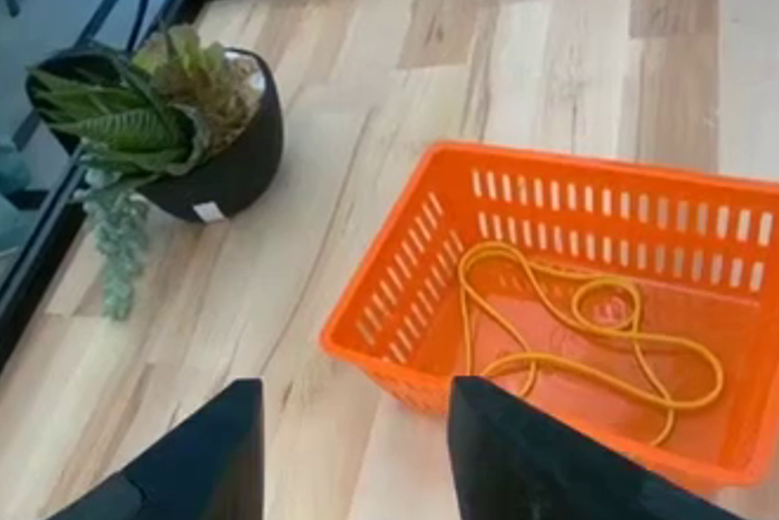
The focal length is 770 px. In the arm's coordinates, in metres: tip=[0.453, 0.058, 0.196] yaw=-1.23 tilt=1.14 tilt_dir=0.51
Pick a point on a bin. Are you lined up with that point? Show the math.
Bin: at (598, 308)
Spot straight below the gripper: below the image
Error right in the image ~ 0.060 m
Error up in the image ~ 0.152 m
Image right, in the arm's axes = (cos(yaw), sin(yaw)) = (cos(-1.23), sin(-1.23)) = (0.334, -0.942)
Image up, in the arm's axes = (-sin(yaw), cos(yaw)) = (0.942, 0.334)
Move = error right * image right + error up * image up = 0.060 * (0.334, -0.942) + 0.152 * (0.942, 0.334) = (0.163, -0.006) m
New position = tip + move = (0.453, 0.058) + (0.163, -0.006) = (0.616, 0.052) m
Distance to move = sqrt(0.163**2 + (-0.006)**2) = 0.163 m
Lined up (within 0.02 m)? 0.163 >= 0.02, so no
